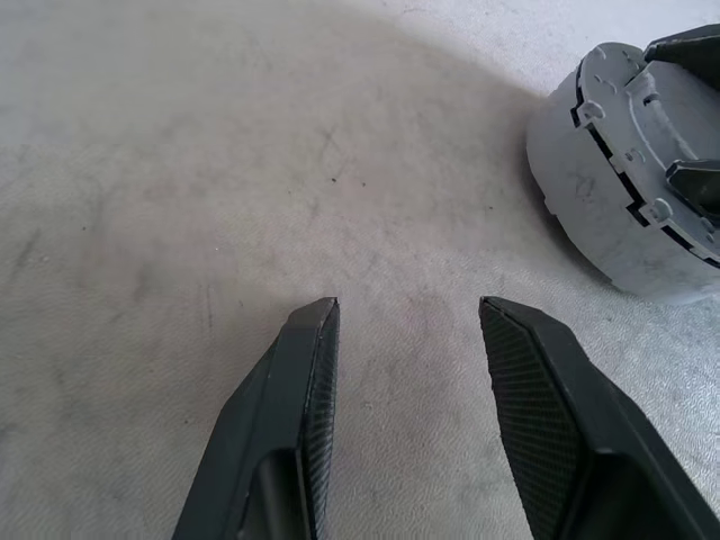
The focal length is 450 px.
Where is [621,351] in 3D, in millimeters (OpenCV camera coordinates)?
(78, 24, 131)

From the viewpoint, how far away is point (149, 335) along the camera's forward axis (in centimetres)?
8.8

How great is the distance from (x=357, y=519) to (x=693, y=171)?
117 mm

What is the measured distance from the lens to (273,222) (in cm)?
10.9

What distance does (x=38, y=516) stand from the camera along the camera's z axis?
2.82 inches

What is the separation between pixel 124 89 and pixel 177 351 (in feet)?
0.234

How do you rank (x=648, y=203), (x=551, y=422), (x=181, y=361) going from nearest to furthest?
(x=551, y=422)
(x=181, y=361)
(x=648, y=203)

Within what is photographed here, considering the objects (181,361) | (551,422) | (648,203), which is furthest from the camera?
(648,203)

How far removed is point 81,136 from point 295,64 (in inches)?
2.60

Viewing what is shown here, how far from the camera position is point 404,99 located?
149mm

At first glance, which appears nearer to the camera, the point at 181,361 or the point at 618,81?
the point at 181,361

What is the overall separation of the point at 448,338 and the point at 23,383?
89 millimetres

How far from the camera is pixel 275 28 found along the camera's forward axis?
0.142m

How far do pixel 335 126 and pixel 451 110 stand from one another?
49 mm

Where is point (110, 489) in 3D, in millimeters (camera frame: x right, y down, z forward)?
(-43, 38, 76)

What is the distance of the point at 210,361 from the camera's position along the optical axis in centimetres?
9.0

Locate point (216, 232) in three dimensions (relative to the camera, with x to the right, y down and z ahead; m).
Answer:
(-0.033, -0.009, 0.103)

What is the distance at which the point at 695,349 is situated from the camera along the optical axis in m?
0.143

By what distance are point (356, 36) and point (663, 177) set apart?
107mm

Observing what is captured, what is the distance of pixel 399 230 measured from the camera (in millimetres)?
122

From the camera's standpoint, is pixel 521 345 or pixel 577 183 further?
pixel 577 183

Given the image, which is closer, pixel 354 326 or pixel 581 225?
pixel 354 326

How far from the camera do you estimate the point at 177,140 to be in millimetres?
110
